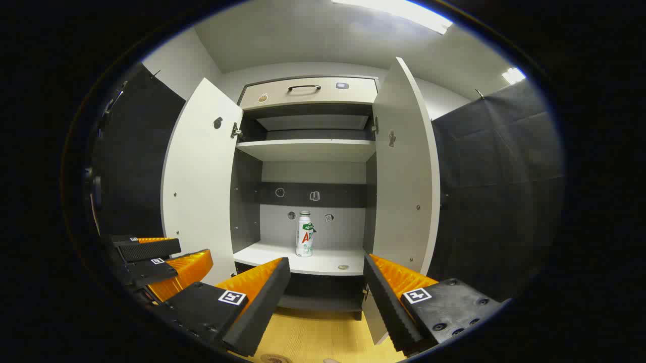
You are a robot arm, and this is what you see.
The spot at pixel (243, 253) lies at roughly 502 mm from the camera.
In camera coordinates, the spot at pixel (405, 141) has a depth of 269 mm.
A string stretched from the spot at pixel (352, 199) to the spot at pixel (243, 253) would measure 524 mm.
